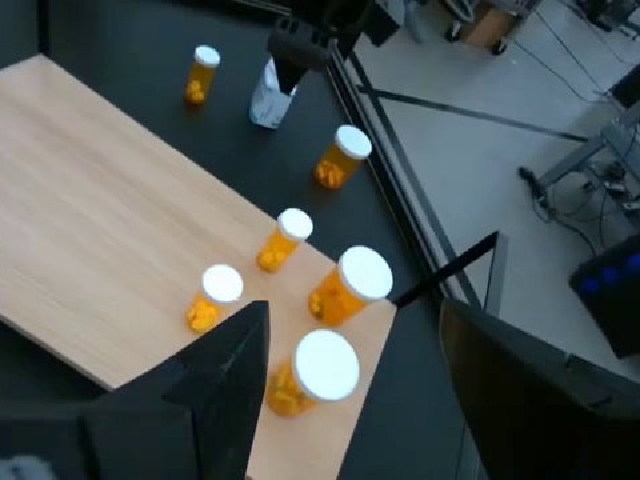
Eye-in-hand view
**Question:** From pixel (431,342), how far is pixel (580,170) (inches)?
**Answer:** I'd say 113.7 in.

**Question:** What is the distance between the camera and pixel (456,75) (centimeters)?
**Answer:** 312.5 cm or so.

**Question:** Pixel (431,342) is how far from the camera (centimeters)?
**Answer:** Maybe 47.1 cm.

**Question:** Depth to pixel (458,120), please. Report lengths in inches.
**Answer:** 108.1 in.

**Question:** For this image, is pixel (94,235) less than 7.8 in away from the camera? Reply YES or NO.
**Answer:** NO

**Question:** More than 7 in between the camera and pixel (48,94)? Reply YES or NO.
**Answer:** YES

